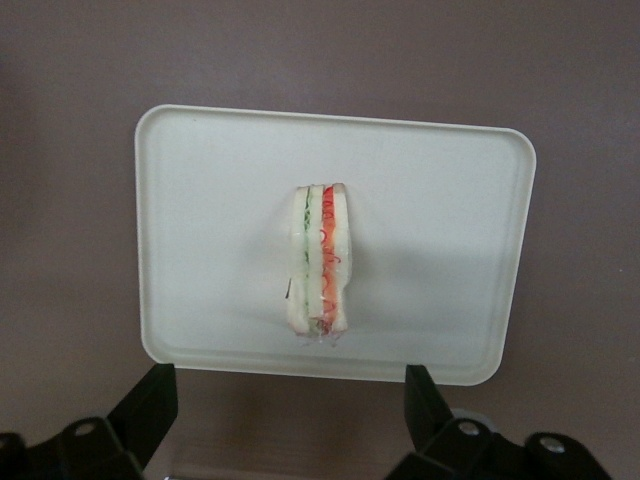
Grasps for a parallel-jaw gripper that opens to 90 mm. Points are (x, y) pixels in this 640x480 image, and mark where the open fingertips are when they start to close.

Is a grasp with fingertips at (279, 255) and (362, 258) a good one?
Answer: Yes

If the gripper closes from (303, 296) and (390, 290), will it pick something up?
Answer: No

